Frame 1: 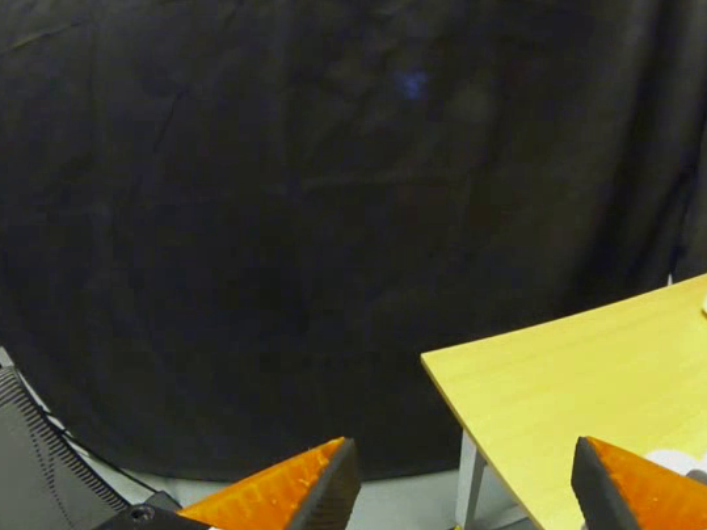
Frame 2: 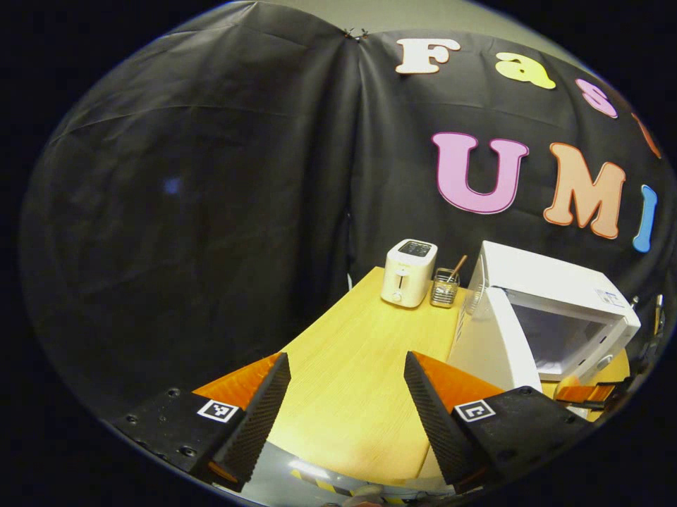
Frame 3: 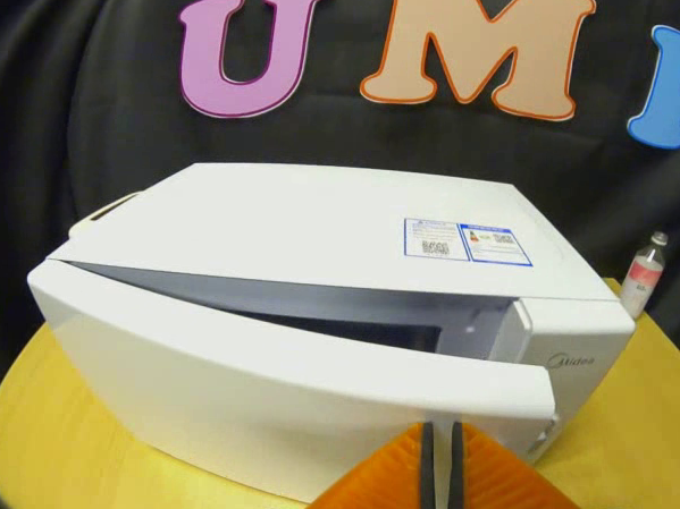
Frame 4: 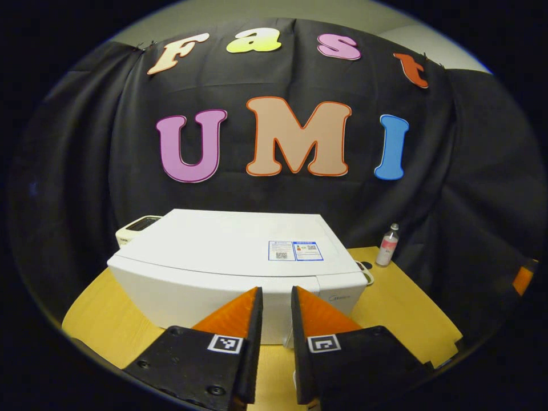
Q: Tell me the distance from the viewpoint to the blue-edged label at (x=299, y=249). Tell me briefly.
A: The blue-edged label at (x=299, y=249) is at a depth of 26.1cm.
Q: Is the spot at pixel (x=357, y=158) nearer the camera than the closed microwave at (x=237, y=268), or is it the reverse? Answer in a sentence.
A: In the comparison between the spot at pixel (x=357, y=158) and the closed microwave at (x=237, y=268), the closer to the camera is the closed microwave at (x=237, y=268).
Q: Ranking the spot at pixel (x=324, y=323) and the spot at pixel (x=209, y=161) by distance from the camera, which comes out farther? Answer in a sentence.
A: Of the spot at pixel (x=324, y=323) and the spot at pixel (x=209, y=161), the one with the larger depth is the spot at pixel (x=209, y=161).
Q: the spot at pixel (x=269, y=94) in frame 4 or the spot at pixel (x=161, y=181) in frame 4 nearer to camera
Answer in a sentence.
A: Comparing the spot at pixel (x=269, y=94) in frame 4 with the spot at pixel (x=161, y=181) in frame 4, the nearer to the camera is the spot at pixel (x=269, y=94) in frame 4.
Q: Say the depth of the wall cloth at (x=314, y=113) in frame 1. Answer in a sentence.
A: Relative to the camera, the wall cloth at (x=314, y=113) in frame 1 sits at a depth of 60.1cm.
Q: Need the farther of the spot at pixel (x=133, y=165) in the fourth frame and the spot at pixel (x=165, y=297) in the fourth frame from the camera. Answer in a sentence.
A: Looking at the spot at pixel (x=133, y=165) in the fourth frame and the spot at pixel (x=165, y=297) in the fourth frame, the one further back is the spot at pixel (x=133, y=165) in the fourth frame.
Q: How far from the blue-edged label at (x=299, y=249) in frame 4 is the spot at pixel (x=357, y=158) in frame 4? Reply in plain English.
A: Straight-line distance, the spot at pixel (x=357, y=158) in frame 4 to the blue-edged label at (x=299, y=249) in frame 4: 44.7cm.
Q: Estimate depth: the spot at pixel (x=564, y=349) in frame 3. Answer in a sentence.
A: Measured from the camera, the spot at pixel (x=564, y=349) in frame 3 is 15.7cm away.
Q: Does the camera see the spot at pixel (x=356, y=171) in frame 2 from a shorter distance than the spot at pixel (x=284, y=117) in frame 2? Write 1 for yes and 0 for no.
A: 0
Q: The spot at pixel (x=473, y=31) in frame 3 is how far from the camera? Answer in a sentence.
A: The spot at pixel (x=473, y=31) in frame 3 sits 41.5cm from the camera.
